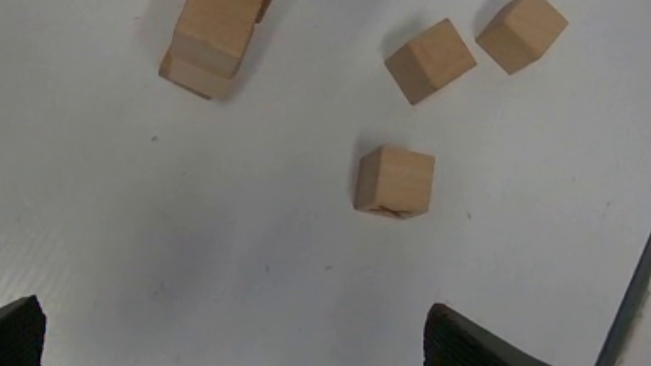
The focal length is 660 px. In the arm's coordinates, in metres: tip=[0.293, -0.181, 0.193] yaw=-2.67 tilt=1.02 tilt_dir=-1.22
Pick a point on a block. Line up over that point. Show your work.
Block: at (530, 22)
Going straight down, the gripper lands at: (174, 316)
Offset right in the picture ≈ 0.188 m
Offset up in the picture ≈ 0.161 m
Picture right, in the arm's axes = (cos(yaw), sin(yaw)) = (cos(-2.67), sin(-2.67)) = (-0.891, -0.454)
Picture up, in the arm's axes = (-sin(yaw), cos(yaw)) = (0.454, -0.891)
Move = offset right × picture right + offset up × picture up = 0.188 × (-0.891, -0.454) + 0.161 × (0.454, -0.891) = (-0.094, -0.229) m
New position = tip + move = (0.293, -0.181) + (-0.094, -0.229) = (0.199, -0.410) m
Length of the move = √((-0.094)² + (-0.229)²) = 0.248 m
Lined up already (within 0.02 m)? 0.248 ≥ 0.02, so no
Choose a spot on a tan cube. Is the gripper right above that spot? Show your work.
Tan cube: at (395, 177)
Going straight down, the gripper lands at: (174, 316)
Offset right in the picture ≈ 0.107 m
Offset up in the picture ≈ 0.070 m
Picture right, in the arm's axes = (cos(yaw), sin(yaw)) = (cos(-2.67), sin(-2.67)) = (-0.891, -0.454)
Picture up, in the arm's axes = (-sin(yaw), cos(yaw)) = (0.454, -0.891)
Move = offset right × picture right + offset up × picture up = 0.107 × (-0.891, -0.454) + 0.070 × (0.454, -0.891) = (-0.064, -0.111) m
New position = tip + move = (0.293, -0.181) + (-0.064, -0.111) = (0.229, -0.292) m
Length of the move = √((-0.064)² + (-0.111)²) = 0.128 m
Lined up (within 0.02 m)? 0.128 ≥ 0.02, so no
